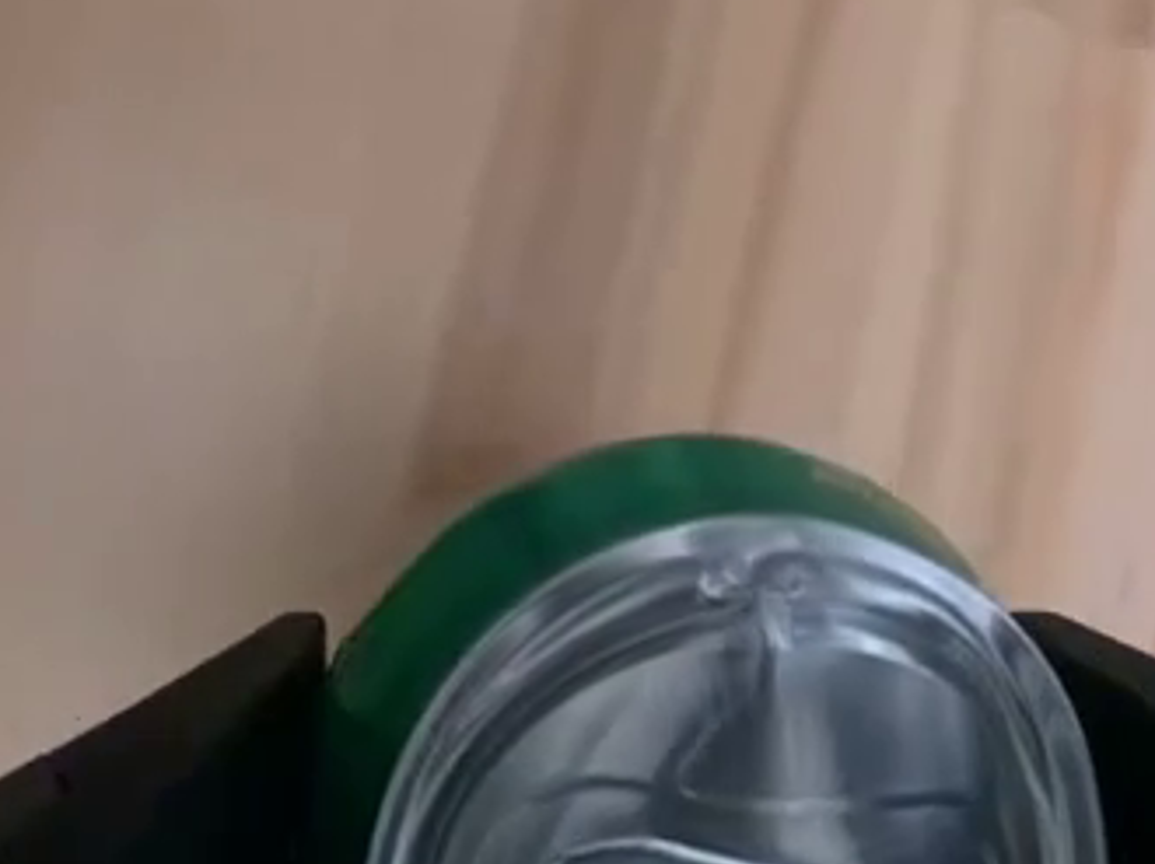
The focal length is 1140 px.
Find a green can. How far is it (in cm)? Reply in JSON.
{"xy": [705, 855], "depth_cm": 7.6}
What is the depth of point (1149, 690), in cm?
8.5
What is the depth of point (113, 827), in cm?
6.6
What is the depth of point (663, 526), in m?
0.08
